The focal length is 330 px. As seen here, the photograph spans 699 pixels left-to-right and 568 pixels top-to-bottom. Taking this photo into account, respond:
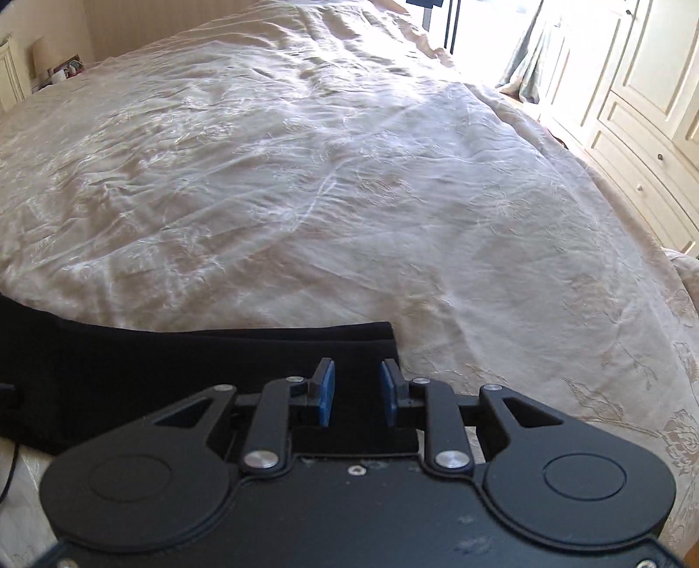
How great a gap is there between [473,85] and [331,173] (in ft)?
1.712

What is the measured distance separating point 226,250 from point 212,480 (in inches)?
9.82

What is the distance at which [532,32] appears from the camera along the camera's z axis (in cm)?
165.0

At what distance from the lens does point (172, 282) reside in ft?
0.828

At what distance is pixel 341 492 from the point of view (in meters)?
0.048

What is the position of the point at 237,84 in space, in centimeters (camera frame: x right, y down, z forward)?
(-24.2, -40.1, 52.3)

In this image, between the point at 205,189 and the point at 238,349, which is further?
the point at 205,189

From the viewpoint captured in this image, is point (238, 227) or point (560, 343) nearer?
point (560, 343)

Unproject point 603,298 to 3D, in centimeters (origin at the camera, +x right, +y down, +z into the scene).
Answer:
(20.8, 0.9, 22.2)

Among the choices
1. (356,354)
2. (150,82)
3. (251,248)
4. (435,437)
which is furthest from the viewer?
(150,82)

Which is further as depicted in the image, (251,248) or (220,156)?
(220,156)

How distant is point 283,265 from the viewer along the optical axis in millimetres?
261

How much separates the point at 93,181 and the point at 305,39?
718 millimetres

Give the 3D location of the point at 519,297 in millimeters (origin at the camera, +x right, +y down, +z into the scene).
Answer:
(129, 8, 241)

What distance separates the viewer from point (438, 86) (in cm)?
53.3

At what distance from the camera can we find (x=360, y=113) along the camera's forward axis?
0.437 meters

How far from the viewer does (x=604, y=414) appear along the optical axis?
0.164m

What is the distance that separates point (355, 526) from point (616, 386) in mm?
231

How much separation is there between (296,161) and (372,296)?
20.1 centimetres

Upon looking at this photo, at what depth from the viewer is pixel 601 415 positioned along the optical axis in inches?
6.49

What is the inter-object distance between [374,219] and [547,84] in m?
2.373

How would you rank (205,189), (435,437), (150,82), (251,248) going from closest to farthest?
1. (435,437)
2. (251,248)
3. (205,189)
4. (150,82)

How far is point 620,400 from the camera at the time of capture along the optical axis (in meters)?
0.166
